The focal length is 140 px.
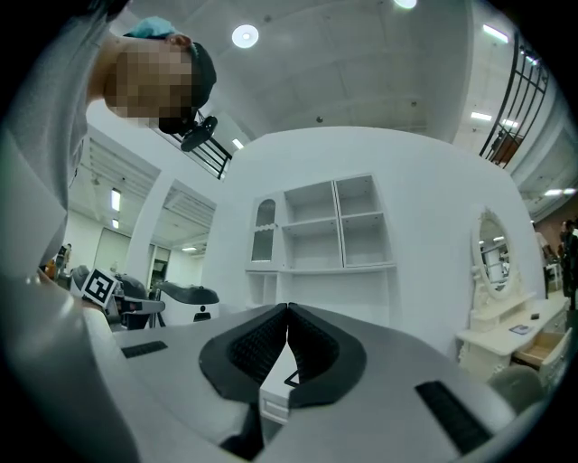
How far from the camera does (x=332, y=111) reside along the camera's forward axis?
3.088 metres

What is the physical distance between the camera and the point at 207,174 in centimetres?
185.7

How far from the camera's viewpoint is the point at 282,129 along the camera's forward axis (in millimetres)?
3710

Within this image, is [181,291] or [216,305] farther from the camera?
[216,305]

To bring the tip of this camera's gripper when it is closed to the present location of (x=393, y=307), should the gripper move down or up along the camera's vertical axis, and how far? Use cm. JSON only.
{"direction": "down", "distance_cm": 37.6}

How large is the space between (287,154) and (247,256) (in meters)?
1.436

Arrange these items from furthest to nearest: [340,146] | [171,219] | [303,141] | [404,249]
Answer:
[171,219]
[303,141]
[340,146]
[404,249]

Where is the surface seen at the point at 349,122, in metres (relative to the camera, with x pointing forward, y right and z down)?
(3.329, 1.837, -3.470)

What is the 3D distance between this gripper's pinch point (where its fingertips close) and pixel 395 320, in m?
0.877

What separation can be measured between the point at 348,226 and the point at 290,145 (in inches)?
59.82

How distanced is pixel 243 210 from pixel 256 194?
25.4cm

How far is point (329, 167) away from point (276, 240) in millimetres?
941

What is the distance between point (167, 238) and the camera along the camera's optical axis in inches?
163.65

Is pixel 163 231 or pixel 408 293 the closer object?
pixel 408 293

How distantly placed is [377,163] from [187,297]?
2.010 meters

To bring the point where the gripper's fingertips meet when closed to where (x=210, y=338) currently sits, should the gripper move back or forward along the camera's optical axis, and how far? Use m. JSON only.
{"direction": "back", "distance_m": 0.055}

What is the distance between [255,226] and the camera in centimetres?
108.1

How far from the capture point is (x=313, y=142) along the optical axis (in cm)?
154.7

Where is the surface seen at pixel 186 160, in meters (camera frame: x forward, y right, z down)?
(1.529, -1.475, -1.058)

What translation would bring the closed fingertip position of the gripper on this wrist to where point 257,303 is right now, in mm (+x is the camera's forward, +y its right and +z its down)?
(918, -256, 499)

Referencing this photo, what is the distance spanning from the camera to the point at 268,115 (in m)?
3.257

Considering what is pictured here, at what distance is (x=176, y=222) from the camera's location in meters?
3.019

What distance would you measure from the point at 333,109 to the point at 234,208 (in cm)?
402.0

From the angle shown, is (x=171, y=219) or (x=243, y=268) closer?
(x=243, y=268)

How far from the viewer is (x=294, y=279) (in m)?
1.084

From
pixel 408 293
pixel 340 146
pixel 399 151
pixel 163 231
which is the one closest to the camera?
pixel 408 293

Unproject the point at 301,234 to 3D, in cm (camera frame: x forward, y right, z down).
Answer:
(111.4, 8.8, -0.2)
